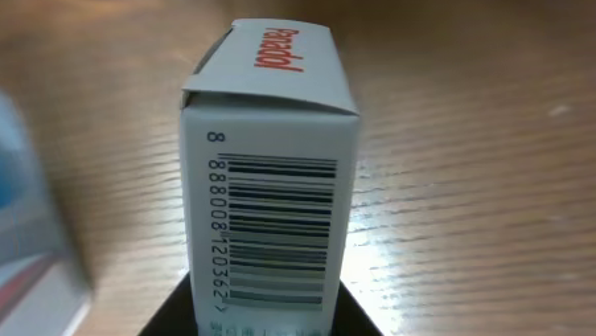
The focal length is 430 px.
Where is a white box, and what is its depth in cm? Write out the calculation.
Position in the image: (268, 106)
Edge pixels: (185, 201), (349, 201)
Apparent size = 349 - 185 = 164 px
Actual size: about 2.4 cm
Distance = focal length * actual size / apparent size = 430 * 2.4 / 164 = 6.3 cm
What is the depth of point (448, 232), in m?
0.158
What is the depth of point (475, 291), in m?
0.164
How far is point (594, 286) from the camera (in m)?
0.156
